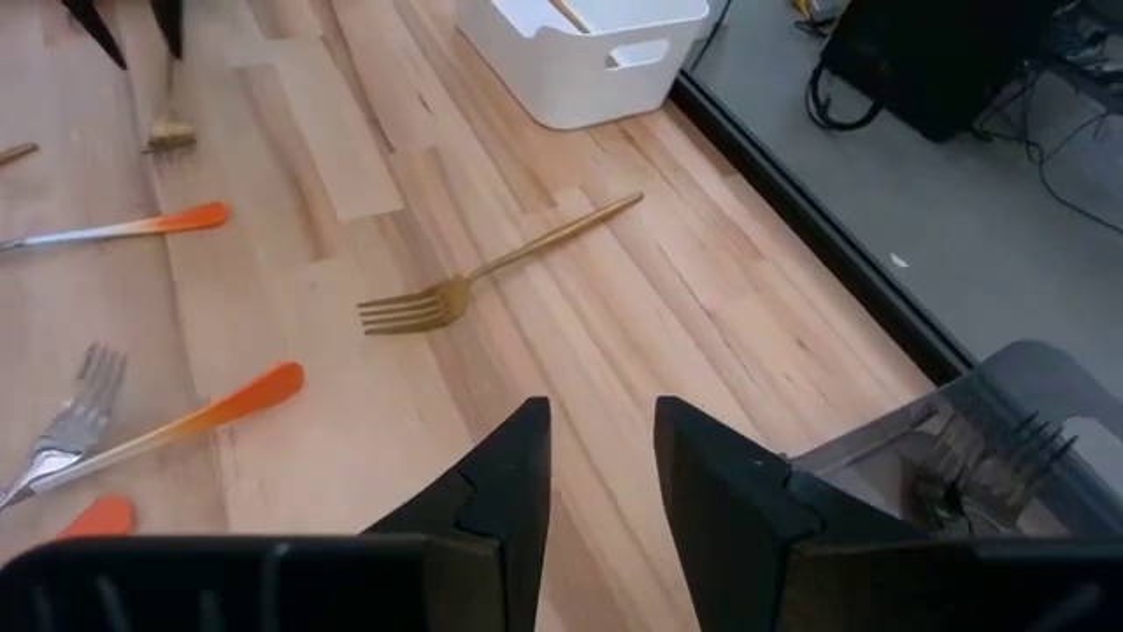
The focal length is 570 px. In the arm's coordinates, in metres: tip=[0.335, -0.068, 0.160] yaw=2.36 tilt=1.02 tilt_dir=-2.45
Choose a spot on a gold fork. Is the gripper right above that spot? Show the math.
Gold fork: at (414, 313)
Where the gripper would land: (522, 603)
Error right in the image ≈ -0.065 m
Error up in the image ≈ 0.141 m
Image right, in the arm's axes = (cos(yaw), sin(yaw)) = (cos(2.36), sin(2.36)) = (-0.710, 0.704)
Image up, in the arm's axes = (-sin(yaw), cos(yaw)) = (-0.704, -0.710)
Move = error right × image right + error up × image up = -0.065 × (-0.710, 0.704) + 0.141 × (-0.704, -0.710) = (-0.053, -0.146) m
Goal = tip + move = (0.335, -0.068) + (-0.053, -0.146) = (0.282, -0.214) m
Distance to move = √((-0.053)² + (-0.146)²) = 0.155 m
Lined up (within 0.02 m)? 0.155 ≥ 0.02, so no
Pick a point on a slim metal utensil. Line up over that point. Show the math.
Slim metal utensil: at (278, 383)
Where the gripper would land: (522, 603)
Error right in the image ≈ -0.121 m
Error up in the image ≈ 0.088 m
Image right, in the arm's axes = (cos(yaw), sin(yaw)) = (cos(2.36), sin(2.36)) = (-0.710, 0.704)
Image up, in the arm's axes = (-sin(yaw), cos(yaw)) = (-0.704, -0.710)
Move = error right × image right + error up × image up = -0.121 × (-0.710, 0.704) + 0.088 × (-0.704, -0.710) = (0.024, -0.148) m
Goal = tip + move = (0.335, -0.068) + (0.024, -0.148) = (0.359, -0.216) m
Distance to move = √(0.024² + (-0.148)²) = 0.150 m
Lined up before the move (within 0.02 m)? 0.150 ≥ 0.02, so no
